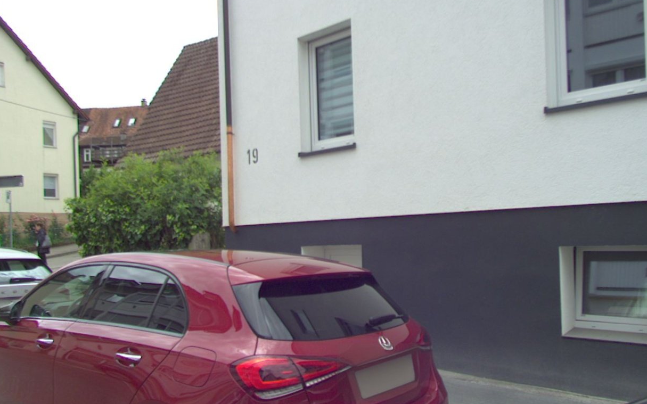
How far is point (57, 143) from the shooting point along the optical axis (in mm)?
32287

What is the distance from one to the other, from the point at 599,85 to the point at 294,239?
3.69 metres

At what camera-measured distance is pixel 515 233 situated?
4.90m

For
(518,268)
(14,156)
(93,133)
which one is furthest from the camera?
(93,133)

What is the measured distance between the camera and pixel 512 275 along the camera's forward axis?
192 inches

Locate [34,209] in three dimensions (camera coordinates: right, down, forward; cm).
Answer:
(-1686, 46, 3087)

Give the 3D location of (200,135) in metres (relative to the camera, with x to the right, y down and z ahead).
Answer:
(-5.01, -2.61, 21.82)

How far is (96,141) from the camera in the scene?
47.8 m

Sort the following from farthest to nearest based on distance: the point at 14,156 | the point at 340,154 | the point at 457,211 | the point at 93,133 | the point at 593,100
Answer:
the point at 93,133
the point at 14,156
the point at 340,154
the point at 457,211
the point at 593,100

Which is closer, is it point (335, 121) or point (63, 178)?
point (335, 121)

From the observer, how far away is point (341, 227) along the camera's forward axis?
20.5 feet

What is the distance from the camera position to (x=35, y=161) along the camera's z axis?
31.2 metres

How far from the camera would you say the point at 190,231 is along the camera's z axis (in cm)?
843

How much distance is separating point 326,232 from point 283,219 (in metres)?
0.71

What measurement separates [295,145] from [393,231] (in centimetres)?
177

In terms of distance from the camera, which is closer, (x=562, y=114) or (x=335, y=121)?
(x=562, y=114)

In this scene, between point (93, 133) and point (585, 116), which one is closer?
point (585, 116)

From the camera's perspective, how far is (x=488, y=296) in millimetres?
5054

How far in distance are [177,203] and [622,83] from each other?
648 cm

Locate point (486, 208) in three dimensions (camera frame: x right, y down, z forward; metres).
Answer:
(1.55, 0.07, 5.06)

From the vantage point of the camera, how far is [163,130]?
23.7 metres

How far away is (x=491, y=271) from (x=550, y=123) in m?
1.40

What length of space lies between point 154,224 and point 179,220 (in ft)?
2.49
